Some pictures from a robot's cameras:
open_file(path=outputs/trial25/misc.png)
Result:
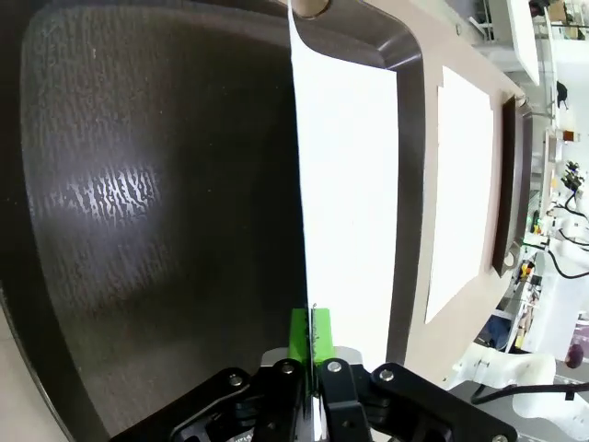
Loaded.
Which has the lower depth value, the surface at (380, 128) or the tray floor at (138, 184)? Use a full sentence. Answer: Of the surface at (380, 128) and the tray floor at (138, 184), nearest the camera position is the tray floor at (138, 184).
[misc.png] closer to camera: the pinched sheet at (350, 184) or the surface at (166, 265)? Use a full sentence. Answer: In the comparison between the pinched sheet at (350, 184) and the surface at (166, 265), the closer to the camera is the surface at (166, 265).
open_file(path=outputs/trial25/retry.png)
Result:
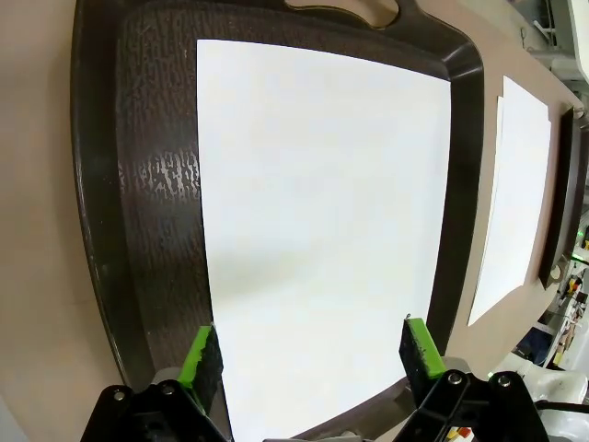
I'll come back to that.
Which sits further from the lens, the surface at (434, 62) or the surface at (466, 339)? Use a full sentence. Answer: Between the surface at (466, 339) and the surface at (434, 62), the one lying at greater depth is the surface at (466, 339).
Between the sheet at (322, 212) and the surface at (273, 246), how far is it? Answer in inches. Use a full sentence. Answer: A straight line from the surface at (273, 246) to the sheet at (322, 212) would be 1.5 in long.
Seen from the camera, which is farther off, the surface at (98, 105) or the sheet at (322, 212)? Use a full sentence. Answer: Of the surface at (98, 105) and the sheet at (322, 212), the one sitting further away is the sheet at (322, 212).
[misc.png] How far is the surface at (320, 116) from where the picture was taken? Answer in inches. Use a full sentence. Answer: The surface at (320, 116) has a depth from the camera of 7.6 in.
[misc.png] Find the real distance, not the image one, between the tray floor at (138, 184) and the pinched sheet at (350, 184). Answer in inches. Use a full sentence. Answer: The segment joining the tray floor at (138, 184) and the pinched sheet at (350, 184) has a length of 5.3 in.
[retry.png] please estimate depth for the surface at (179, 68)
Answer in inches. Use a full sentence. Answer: Relative to the camera, the surface at (179, 68) sits at a depth of 5.5 in.
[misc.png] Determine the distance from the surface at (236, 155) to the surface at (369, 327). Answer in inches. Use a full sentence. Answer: The real-world distance between the surface at (236, 155) and the surface at (369, 327) is approximately 7.6 in.
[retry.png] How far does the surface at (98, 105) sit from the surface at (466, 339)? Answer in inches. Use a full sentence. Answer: A straight line from the surface at (466, 339) to the surface at (98, 105) would be 19.2 in long.
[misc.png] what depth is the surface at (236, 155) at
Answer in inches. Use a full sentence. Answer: The surface at (236, 155) lies at roughly 6.7 in from the camera.
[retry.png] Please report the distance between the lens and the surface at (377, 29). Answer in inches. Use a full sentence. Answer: By my estimate, the surface at (377, 29) is 7.4 in from the camera.
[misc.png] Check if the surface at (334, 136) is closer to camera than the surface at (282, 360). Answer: Nope
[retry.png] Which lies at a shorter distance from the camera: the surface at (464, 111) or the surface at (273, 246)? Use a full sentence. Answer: Of the surface at (464, 111) and the surface at (273, 246), the one in front from the camera's view is the surface at (273, 246).
